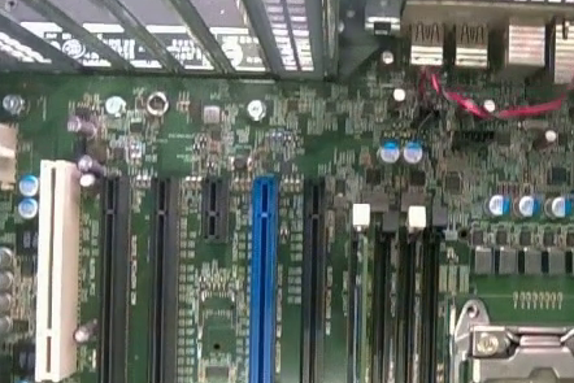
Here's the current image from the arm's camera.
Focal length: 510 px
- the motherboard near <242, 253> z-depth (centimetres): 21.5
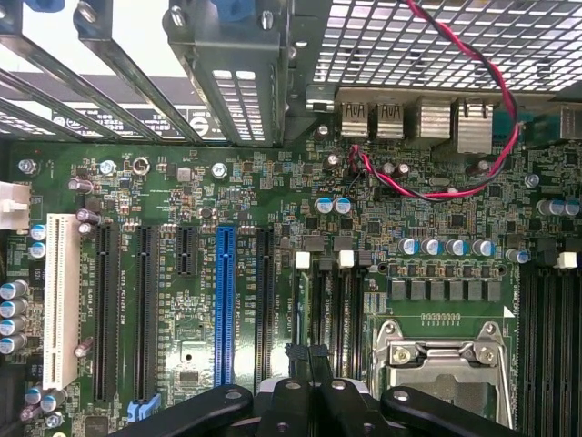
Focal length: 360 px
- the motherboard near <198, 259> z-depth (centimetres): 19.1
